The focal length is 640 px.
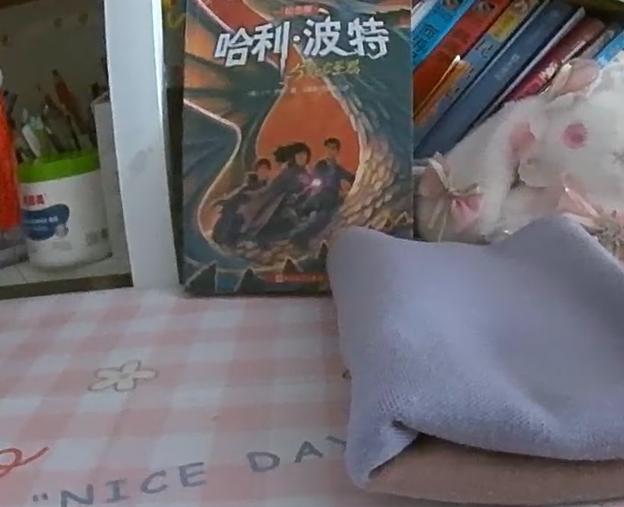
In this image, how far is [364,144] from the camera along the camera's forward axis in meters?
0.433

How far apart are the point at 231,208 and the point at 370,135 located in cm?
11.0

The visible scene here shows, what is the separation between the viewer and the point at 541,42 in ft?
1.725

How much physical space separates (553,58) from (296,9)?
0.233 m

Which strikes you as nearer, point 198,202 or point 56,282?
point 198,202

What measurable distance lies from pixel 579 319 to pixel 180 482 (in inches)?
7.72

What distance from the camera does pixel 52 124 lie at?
2.147ft

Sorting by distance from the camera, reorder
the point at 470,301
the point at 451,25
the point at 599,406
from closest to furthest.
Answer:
1. the point at 599,406
2. the point at 470,301
3. the point at 451,25

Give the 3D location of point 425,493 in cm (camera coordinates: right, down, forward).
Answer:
(3.9, 8.3, 21.1)

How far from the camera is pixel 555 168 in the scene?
1.380 ft

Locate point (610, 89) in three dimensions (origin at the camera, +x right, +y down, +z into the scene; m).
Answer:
(0.198, -0.121, 0.400)

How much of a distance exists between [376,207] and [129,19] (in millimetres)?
233

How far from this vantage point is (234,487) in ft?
0.801

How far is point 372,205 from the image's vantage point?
1.422 feet

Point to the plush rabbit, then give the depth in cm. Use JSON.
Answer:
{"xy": [610, 163], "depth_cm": 40.1}

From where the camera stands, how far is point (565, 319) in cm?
28.6

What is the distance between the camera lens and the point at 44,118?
0.653 metres

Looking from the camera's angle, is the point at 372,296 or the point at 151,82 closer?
the point at 372,296
